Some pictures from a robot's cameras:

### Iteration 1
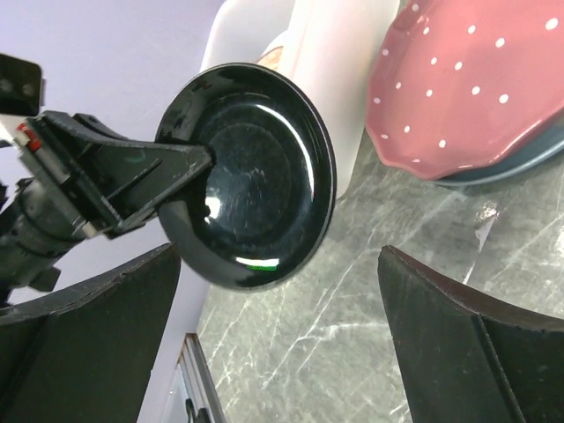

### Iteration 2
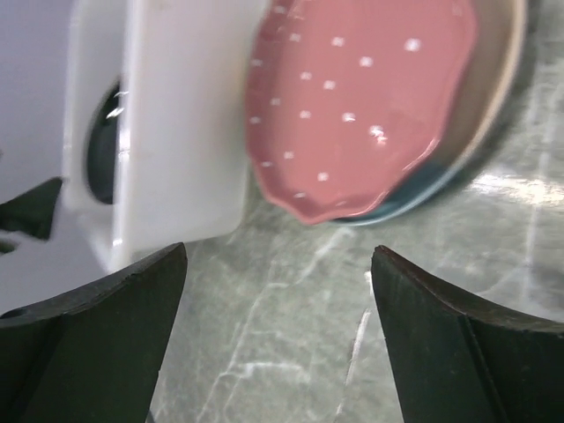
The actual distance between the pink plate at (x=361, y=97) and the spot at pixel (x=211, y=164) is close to 15 centimeters.
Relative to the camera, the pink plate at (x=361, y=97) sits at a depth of 22 centimeters.
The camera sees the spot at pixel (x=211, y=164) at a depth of 31 centimeters.
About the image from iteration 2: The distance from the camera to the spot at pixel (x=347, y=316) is 25 centimeters.
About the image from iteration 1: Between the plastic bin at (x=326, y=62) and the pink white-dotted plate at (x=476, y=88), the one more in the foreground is the pink white-dotted plate.
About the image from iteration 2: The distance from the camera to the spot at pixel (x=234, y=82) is 31 centimeters.
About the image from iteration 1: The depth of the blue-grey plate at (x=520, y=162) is 22 centimeters.
